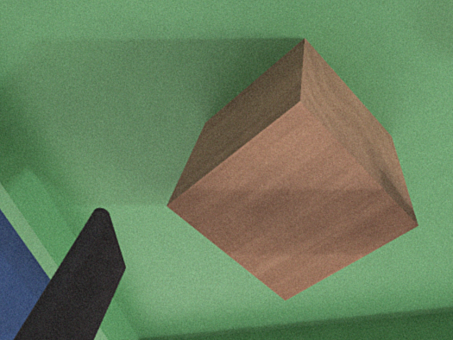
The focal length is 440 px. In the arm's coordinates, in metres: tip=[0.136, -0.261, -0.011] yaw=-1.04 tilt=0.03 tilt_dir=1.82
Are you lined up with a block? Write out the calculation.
Block: at (295, 177)
Going straight down, the gripper lands at: (304, 220)
Gap right in the image ~ -0.002 m
Gap up in the image ~ 0.014 m
Image right, in the arm's axes = (cos(yaw), sin(yaw)) = (cos(-1.04), sin(-1.04)) = (0.506, -0.862)
Image up, in the arm's axes = (-sin(yaw), cos(yaw)) = (0.862, 0.506)
Move = gap right * image right + gap up * image up = -0.002 * (0.506, -0.862) + 0.014 * (0.862, 0.506) = (0.011, 0.009) m
Goal = tip + move = (0.136, -0.261) + (0.011, 0.009) = (0.147, -0.252) m
Length of the move = sqrt(0.011**2 + 0.009**2) = 0.014 m
Lined up (within 0.02 m)? 0.014 < 0.02, so yes
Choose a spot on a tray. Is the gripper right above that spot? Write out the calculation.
Tray: at (405, 27)
Going straight down, the gripper lands at: (304, 220)
Gap right in the image ~ 0.030 m
Gap up in the image ~ 0.038 m
Image right, in the arm's axes = (cos(yaw), sin(yaw)) = (cos(-1.04), sin(-1.04)) = (0.506, -0.862)
Image up, in the arm's axes = (-sin(yaw), cos(yaw)) = (0.862, 0.506)
Move = gap right * image right + gap up * image up = 0.030 * (0.506, -0.862) + 0.038 * (0.862, 0.506) = (0.048, -0.007) m
Goal = tip + move = (0.136, -0.261) + (0.048, -0.007) = (0.184, -0.268) m
Length of the move = sqrt(0.048**2 + (-0.007)**2) = 0.049 m
Lined up (within 0.02 m)? 0.049 >= 0.02, so no
